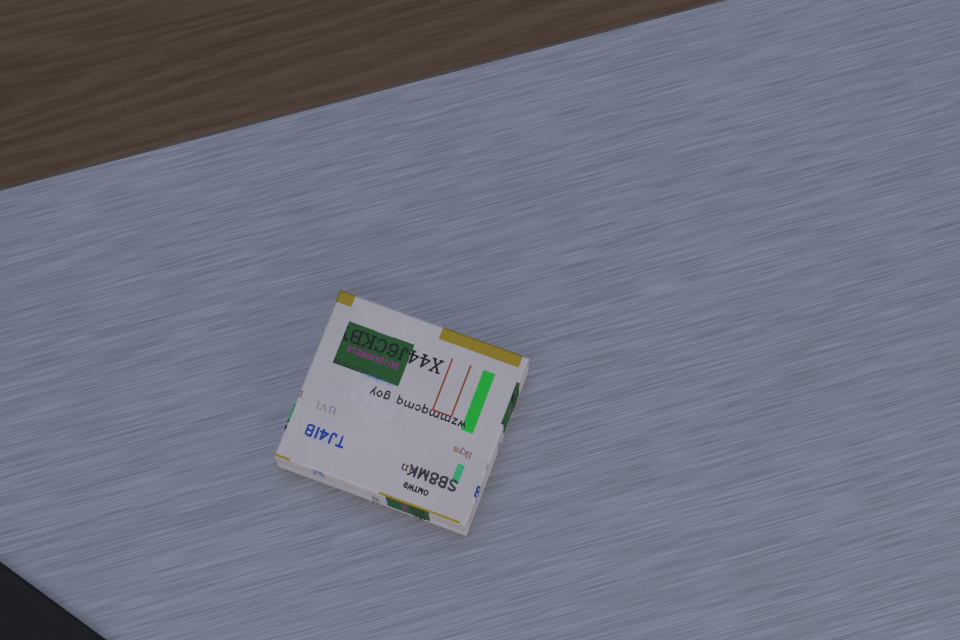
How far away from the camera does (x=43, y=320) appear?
1.032 m

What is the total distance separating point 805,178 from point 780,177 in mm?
11

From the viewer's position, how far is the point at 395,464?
98.7cm

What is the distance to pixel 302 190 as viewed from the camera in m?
1.046

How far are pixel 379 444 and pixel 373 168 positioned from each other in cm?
13.2

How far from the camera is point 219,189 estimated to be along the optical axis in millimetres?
1046

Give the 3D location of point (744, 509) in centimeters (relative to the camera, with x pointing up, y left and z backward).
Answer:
(-8.0, -11.2, -101.0)

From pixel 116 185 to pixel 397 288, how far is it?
0.433 feet

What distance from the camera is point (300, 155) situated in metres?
1.050

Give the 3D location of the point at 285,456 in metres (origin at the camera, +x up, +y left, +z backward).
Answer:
(-0.056, 0.080, -0.988)

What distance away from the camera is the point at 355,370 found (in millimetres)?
997

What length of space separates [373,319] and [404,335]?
0.015m

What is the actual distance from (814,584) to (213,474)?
0.258 metres

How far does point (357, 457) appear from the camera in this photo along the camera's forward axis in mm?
988

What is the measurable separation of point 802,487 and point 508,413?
0.130 metres

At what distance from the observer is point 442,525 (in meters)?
1.004

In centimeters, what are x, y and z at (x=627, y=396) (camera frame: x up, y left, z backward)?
(-3.3, -6.3, -102.3)

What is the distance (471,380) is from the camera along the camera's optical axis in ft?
3.267
